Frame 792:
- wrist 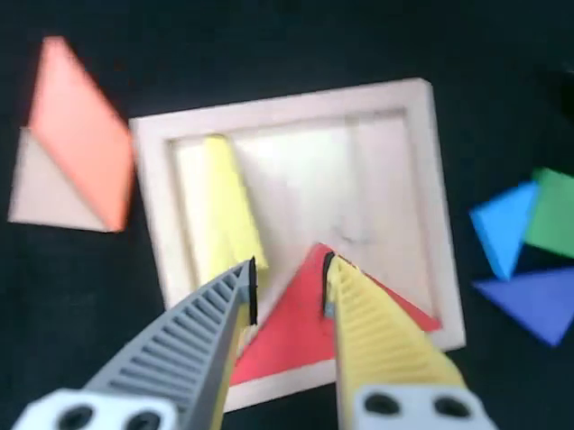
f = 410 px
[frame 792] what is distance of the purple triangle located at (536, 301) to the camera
19.5 centimetres

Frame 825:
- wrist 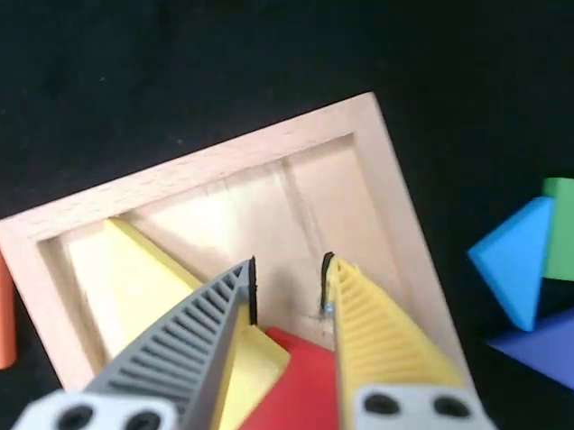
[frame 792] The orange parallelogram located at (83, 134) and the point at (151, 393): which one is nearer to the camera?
the point at (151, 393)

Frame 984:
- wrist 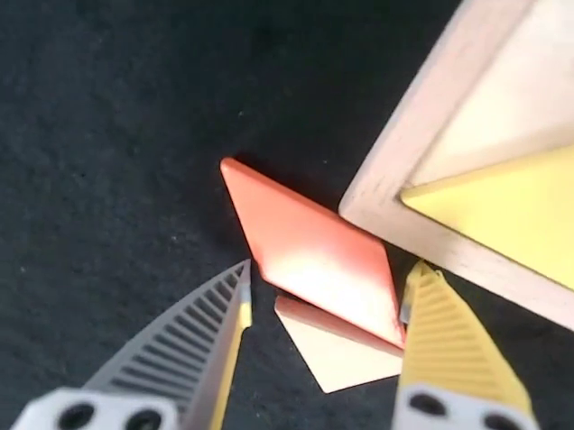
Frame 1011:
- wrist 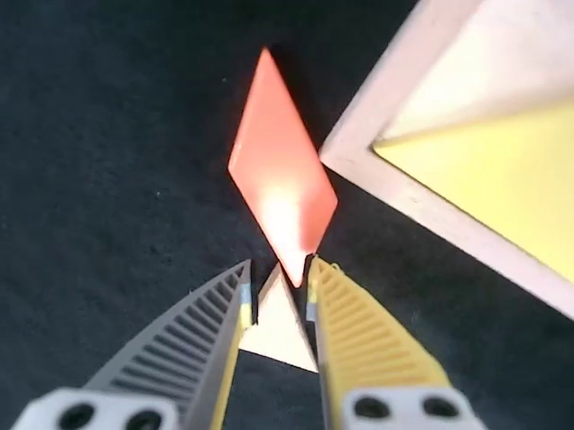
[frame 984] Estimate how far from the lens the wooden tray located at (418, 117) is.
9.7 centimetres

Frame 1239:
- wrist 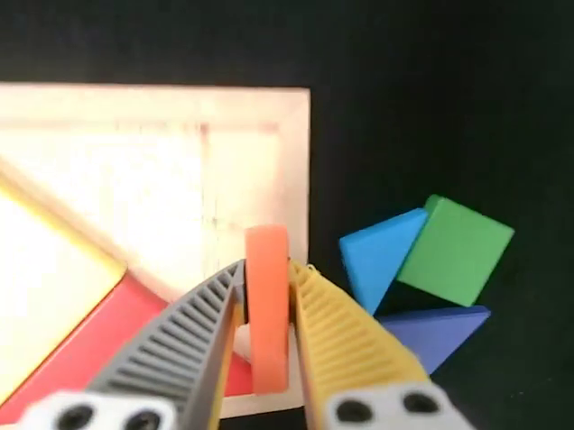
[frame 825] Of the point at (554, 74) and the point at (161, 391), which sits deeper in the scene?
the point at (554, 74)

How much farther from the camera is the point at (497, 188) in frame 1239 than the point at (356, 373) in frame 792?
7.6 centimetres

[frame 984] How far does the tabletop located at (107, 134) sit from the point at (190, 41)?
3.5 centimetres

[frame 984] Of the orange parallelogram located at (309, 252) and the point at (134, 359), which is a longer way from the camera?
the orange parallelogram located at (309, 252)

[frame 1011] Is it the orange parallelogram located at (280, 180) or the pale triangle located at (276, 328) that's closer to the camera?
the orange parallelogram

